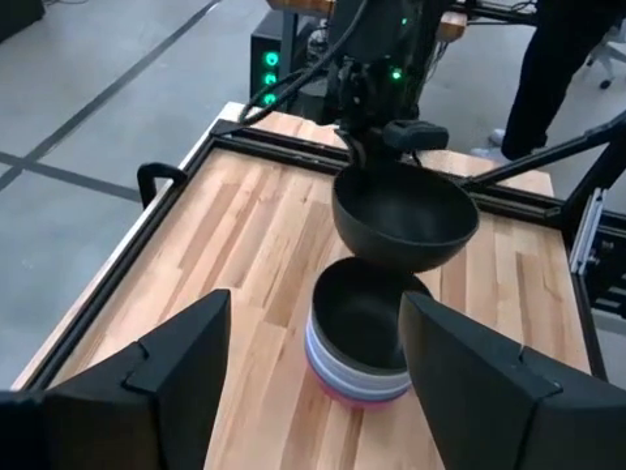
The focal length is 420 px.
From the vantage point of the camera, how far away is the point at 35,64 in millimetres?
2794

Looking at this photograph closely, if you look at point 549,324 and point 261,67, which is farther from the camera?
point 261,67

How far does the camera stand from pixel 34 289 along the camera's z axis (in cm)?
162.8

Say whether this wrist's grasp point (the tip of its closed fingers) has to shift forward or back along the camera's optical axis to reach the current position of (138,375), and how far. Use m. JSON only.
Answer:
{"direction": "back", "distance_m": 0.048}

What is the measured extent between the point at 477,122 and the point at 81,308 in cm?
272.1

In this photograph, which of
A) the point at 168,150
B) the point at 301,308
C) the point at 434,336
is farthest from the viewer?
the point at 168,150

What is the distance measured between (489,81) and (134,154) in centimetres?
255.7

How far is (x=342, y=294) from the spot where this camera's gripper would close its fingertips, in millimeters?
390

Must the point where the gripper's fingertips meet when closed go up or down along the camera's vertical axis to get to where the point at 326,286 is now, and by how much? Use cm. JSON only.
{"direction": "down", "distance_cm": 3.9}

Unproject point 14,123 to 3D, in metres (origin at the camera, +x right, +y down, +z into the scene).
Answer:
(-1.740, -0.653, 2.338)

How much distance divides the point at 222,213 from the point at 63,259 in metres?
1.33

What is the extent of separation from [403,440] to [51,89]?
3007 millimetres

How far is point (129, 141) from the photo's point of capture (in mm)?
2352

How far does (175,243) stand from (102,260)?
1.24 metres

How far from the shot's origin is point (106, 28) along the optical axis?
3288mm

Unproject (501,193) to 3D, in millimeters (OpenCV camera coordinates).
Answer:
(391, -86, 907)

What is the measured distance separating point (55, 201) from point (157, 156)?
574mm

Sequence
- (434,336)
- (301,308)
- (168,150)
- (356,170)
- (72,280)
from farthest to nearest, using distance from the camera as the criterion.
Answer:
(168,150), (72,280), (301,308), (356,170), (434,336)

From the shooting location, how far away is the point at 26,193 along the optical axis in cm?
198.0

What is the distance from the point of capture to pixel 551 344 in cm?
68.5

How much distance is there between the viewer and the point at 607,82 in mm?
3332

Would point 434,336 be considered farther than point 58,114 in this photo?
No

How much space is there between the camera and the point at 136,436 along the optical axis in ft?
0.18

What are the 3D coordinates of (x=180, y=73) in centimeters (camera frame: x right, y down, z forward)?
(-94.0, -114.2, 293.6)

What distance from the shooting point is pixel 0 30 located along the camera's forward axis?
9.522 feet

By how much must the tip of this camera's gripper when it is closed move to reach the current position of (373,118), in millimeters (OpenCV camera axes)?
(57, -136, 314)

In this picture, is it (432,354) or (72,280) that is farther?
(72,280)
